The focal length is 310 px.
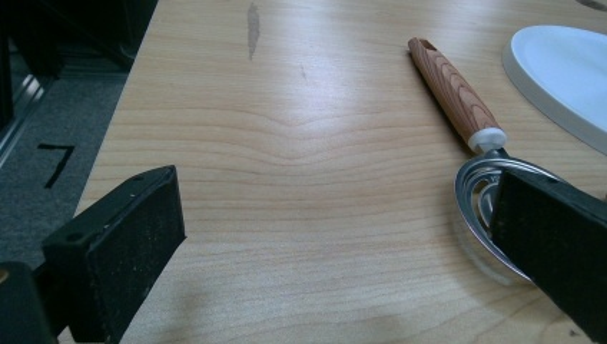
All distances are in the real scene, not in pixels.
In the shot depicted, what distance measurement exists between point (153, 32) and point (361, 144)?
0.545ft

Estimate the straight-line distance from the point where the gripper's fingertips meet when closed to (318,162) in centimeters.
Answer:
4.8

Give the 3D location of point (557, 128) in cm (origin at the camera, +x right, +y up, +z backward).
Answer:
(17.5, 3.0, -21.2)

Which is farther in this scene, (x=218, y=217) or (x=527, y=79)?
(x=527, y=79)

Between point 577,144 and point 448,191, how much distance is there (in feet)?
0.388

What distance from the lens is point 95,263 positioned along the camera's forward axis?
0.178 ft

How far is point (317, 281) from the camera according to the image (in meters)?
0.119

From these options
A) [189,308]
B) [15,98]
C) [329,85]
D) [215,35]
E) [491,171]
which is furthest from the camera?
[15,98]

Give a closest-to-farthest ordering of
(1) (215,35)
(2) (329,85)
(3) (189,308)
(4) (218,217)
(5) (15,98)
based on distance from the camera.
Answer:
(3) (189,308), (4) (218,217), (2) (329,85), (1) (215,35), (5) (15,98)

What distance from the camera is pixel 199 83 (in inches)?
7.35

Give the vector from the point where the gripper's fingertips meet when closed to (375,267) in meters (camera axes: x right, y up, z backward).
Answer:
(0.020, -0.037, -0.015)

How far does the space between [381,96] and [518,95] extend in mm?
116

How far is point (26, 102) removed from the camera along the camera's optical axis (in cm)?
103.8

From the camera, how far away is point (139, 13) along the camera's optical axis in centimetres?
116.0

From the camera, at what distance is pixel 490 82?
0.239 metres

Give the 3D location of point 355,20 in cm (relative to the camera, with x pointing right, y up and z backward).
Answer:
(4.6, 13.5, -27.6)

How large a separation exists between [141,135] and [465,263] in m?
0.163

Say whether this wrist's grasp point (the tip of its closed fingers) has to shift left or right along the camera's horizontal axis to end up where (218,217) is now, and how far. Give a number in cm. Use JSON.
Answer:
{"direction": "left", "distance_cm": 4.6}

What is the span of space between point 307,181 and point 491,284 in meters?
0.090

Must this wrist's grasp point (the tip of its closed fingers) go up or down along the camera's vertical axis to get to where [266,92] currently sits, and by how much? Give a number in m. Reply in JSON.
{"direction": "up", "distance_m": 0.051}

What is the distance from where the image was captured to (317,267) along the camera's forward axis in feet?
0.403

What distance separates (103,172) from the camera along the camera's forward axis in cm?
13.7

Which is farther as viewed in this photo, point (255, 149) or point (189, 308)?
point (255, 149)

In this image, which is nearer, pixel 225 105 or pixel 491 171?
pixel 491 171

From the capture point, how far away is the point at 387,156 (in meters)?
0.168

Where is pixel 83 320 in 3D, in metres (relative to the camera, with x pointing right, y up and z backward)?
(-0.040, -0.027, -0.056)

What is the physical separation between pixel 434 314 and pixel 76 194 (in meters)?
0.997
